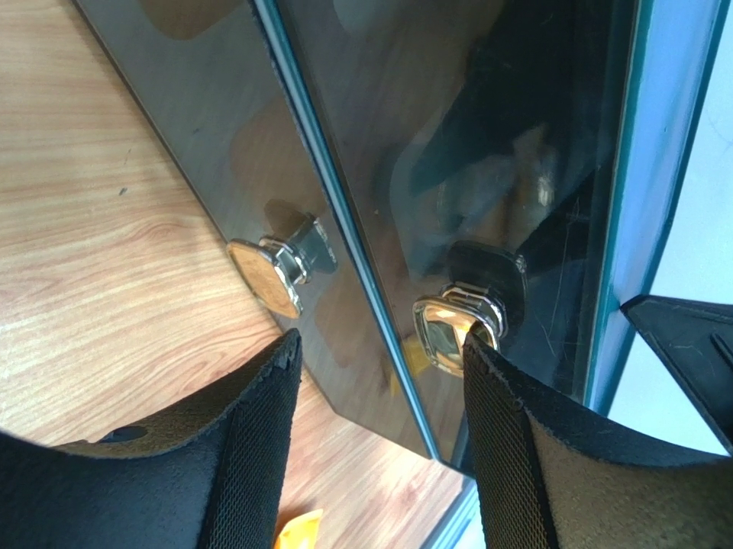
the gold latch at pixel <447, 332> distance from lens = 162 mm
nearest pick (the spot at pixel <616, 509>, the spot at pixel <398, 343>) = the spot at pixel <616, 509>
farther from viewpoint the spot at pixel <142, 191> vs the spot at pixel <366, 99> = the spot at pixel <142, 191>
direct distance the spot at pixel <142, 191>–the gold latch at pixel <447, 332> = 124 mm
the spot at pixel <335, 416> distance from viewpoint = 350 mm
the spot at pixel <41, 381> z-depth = 175 mm
